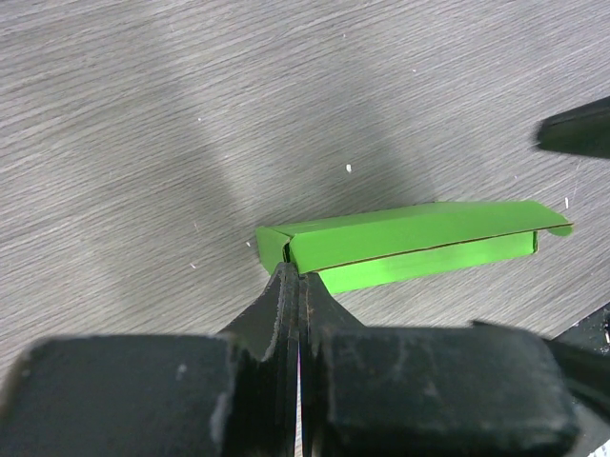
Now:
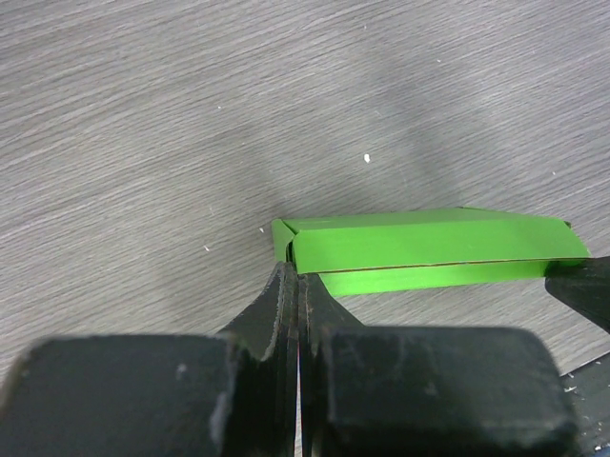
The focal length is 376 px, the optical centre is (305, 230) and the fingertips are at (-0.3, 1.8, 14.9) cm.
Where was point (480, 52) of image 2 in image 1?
[452, 62]
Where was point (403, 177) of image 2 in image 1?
[383, 185]
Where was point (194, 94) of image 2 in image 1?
[172, 105]
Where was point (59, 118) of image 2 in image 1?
[21, 133]
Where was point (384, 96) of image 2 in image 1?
[364, 106]
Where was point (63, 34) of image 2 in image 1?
[18, 38]
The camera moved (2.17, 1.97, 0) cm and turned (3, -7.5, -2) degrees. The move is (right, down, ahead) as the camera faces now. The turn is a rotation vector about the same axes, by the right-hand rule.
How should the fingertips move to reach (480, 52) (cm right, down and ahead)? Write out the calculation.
Same point in image 1: (452, 62)
Lens distortion: small
Without the rotation = (452, 62) rotated by (-3, 7.5, 2) degrees = (514, 82)
Disparity in x = 514 - 480 = 34 px
Pixels from centre = 514 - 305 = 209 px
Depth = (focal length * move right - pixels from centre * move ahead) / disparity = (376 * 2.17 - 209 * 0) / 34 = (815.92 - 0) / 34 = 815.92 / 34 = 24.0 cm
Right of the camera ~ 11.3 cm
Down from the camera ~ -11.5 cm
From the fingertips = (right, down, depth) - fingertips = (11.3, -11.5, 24.0) - (-0.3, 1.8, 14.9) = (11.6, -13.3, 9.1) cm
Would the fingertips close on that exact spot? no
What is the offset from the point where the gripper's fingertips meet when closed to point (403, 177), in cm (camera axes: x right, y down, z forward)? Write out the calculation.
Same point in image 1: (383, 185)
Lens distortion: small
Without the rotation = (383, 185) rotated by (-3, 7.5, 2) degrees = (437, 207)
Disparity in x = 437 - 403 = 34 px
Pixels from centre = 437 - 305 = 132 px
Depth = (focal length * move right - pixels from centre * move ahead) / disparity = (376 * 2.17 - 132 * 0) / 34 = (815.92 - 0) / 34 = 815.92 / 34 = 24.0 cm
Right of the camera = (x - centre x) * depth / focal length = (403 - 305) * 24.0 / 376 = 6.3 cm
Down from the camera = (y - centre y) * depth / focal length = (177 - 230) * 24.0 / 376 = -3.4 cm
From the fingertips = (right, down, depth) - fingertips = (6.3, -3.4, 24.0) - (-0.3, 1.8, 14.9) = (6.6, -5.2, 9.1) cm
Would the fingertips close on that exact spot? no
